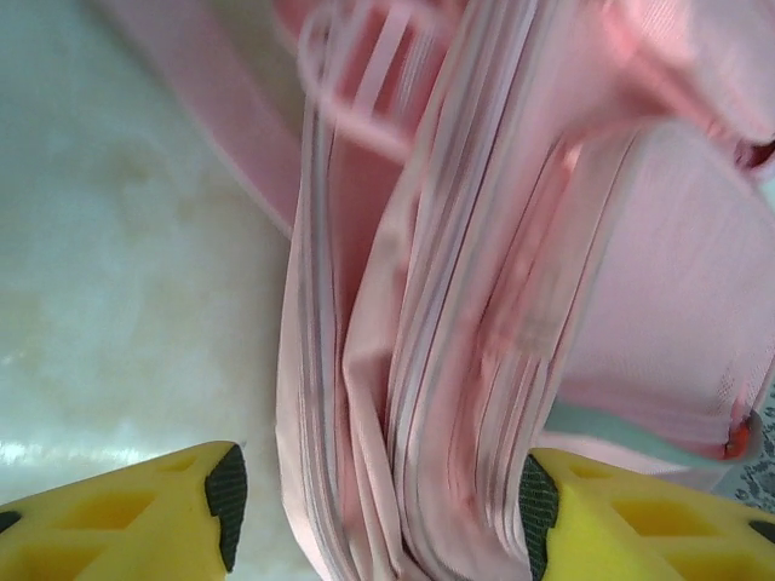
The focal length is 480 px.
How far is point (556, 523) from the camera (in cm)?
7.7
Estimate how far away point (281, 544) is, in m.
0.21
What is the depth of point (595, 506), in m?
0.07
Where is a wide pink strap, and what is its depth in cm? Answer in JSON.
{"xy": [178, 35], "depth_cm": 14.4}
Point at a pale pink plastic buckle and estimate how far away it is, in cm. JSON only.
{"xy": [372, 57], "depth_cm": 14.5}
